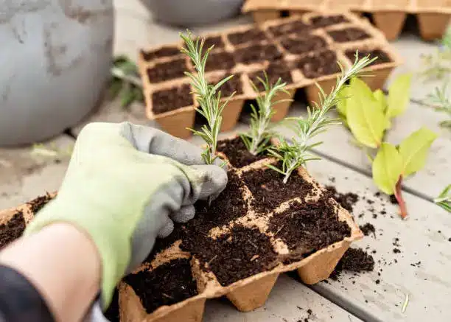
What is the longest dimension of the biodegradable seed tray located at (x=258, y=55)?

248 mm.

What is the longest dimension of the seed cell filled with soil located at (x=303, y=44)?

46 mm.

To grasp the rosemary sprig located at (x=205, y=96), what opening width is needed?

26 mm.

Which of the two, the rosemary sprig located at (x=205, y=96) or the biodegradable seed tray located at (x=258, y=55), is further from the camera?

The biodegradable seed tray.

